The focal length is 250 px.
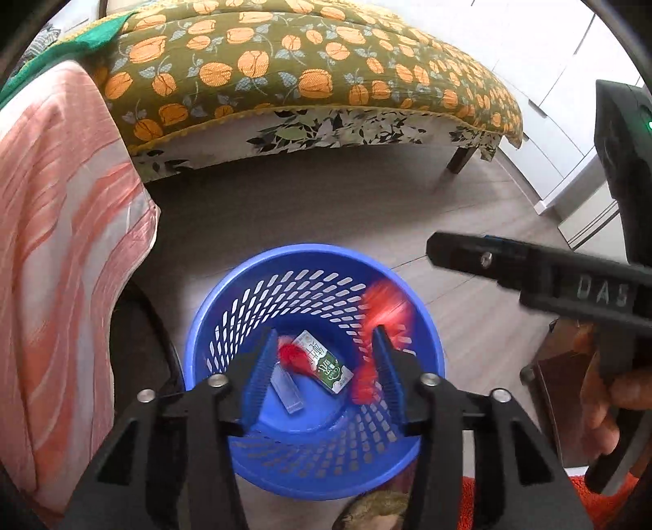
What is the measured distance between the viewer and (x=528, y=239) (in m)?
0.888

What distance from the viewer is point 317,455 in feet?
0.859

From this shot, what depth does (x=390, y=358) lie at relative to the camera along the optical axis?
0.298ft

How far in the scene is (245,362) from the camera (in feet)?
0.290

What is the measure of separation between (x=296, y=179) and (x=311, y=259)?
45.4 cm

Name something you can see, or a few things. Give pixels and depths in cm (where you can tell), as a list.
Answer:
- pink striped cloth (61, 245)
- blue perforated basket (204, 326): 20.4 cm
- clear wrapper (287, 389)
- blurred red plastic bag (383, 314)
- red scrap (291, 357): 38.6 cm

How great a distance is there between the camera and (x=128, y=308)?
389 mm

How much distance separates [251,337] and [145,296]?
0.257 m

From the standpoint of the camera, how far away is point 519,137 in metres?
0.600

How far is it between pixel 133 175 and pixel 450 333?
2.272ft

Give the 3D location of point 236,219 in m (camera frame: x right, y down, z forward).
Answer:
(-0.207, -0.123, 0.548)

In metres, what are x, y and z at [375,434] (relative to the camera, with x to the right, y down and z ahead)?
(0.061, 0.200, 0.258)

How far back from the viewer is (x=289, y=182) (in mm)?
639

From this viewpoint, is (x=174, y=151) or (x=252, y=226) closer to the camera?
(x=174, y=151)

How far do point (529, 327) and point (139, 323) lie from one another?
1111 millimetres

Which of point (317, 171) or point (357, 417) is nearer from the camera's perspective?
point (357, 417)

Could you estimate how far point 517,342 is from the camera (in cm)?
60.3

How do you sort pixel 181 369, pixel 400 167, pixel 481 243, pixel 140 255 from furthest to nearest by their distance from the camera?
1. pixel 400 167
2. pixel 181 369
3. pixel 140 255
4. pixel 481 243
